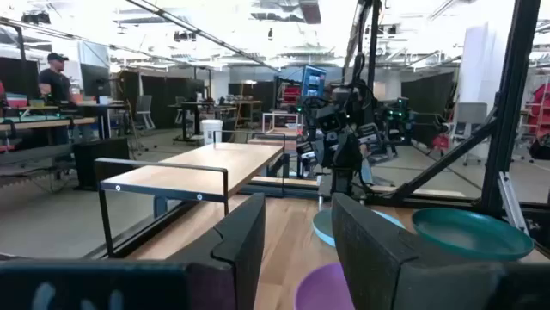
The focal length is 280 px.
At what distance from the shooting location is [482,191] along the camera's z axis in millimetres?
686

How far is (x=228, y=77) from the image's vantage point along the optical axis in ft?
17.637

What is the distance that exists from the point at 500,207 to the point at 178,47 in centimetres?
550.6

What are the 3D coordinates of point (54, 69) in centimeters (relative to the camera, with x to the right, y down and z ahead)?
(-285.2, -112.8, 353.3)

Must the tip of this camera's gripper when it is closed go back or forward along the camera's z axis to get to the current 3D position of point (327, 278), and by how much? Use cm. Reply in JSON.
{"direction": "forward", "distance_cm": 29.7}

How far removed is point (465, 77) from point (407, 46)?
1.089 m

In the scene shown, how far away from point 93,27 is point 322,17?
392.4 cm

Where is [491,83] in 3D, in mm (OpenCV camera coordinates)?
(3133, -1066, 4003)

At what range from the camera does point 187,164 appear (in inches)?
20.90

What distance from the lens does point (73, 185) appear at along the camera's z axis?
3.501m

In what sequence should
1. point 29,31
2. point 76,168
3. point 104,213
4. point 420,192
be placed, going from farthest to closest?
point 29,31 > point 76,168 > point 420,192 > point 104,213

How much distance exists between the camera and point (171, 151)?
476.1 centimetres

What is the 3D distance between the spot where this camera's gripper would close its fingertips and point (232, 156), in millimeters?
512

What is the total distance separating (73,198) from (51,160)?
2.422ft

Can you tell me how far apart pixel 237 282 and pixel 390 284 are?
35mm

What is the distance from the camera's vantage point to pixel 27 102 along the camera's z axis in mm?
3003

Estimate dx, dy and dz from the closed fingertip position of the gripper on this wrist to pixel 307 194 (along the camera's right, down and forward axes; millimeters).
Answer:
(76, 85, 677)

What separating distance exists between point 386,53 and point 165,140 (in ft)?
14.266

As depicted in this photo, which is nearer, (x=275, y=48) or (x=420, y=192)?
(x=420, y=192)

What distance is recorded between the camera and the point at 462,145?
0.663 meters

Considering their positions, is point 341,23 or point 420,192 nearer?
point 420,192

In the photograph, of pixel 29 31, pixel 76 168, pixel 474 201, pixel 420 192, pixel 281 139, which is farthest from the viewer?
pixel 29 31

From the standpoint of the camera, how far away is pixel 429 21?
184.09 inches

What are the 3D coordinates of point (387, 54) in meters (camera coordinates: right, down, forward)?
(1.963, -1.821, 4.919)

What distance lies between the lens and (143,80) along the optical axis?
5.032 meters

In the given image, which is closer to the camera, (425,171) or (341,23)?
(425,171)

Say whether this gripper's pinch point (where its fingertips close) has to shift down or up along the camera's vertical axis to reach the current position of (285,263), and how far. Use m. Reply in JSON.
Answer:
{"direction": "down", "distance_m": 0.160}
